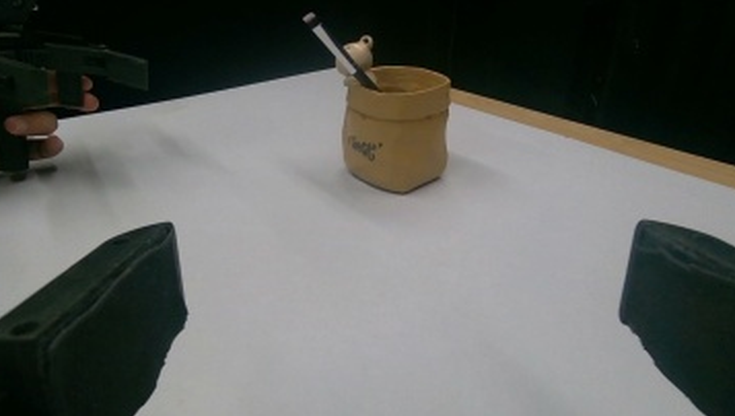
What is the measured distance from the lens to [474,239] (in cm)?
28.1

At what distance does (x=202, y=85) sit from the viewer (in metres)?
1.08

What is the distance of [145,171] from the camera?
38.1 centimetres

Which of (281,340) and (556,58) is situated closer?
(281,340)

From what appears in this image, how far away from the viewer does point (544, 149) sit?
15.95 inches

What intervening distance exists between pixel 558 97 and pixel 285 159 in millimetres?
1382

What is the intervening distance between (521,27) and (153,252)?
5.209ft

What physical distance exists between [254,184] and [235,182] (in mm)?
18

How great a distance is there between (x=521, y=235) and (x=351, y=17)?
122.6 cm

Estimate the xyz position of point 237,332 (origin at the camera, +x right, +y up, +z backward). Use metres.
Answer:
(-0.062, -0.060, -0.214)

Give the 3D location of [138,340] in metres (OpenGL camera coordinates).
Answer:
(-0.038, -0.022, -0.072)

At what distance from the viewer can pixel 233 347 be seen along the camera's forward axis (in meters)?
0.20

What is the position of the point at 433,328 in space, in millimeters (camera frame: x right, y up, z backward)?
(31, -57, -214)

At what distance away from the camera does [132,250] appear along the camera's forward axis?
7.5 cm

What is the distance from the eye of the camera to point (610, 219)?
0.30m

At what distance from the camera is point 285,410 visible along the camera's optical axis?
0.577ft

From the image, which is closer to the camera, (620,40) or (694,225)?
(694,225)

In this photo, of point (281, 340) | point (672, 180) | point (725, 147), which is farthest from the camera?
point (725, 147)

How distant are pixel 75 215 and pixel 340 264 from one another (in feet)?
0.68

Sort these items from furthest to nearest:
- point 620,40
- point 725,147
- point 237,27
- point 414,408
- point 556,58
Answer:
point 725,147 > point 556,58 > point 620,40 > point 237,27 > point 414,408

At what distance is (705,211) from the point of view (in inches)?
11.98

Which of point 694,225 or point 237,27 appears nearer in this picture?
point 694,225

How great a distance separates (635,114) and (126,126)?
162.6 centimetres
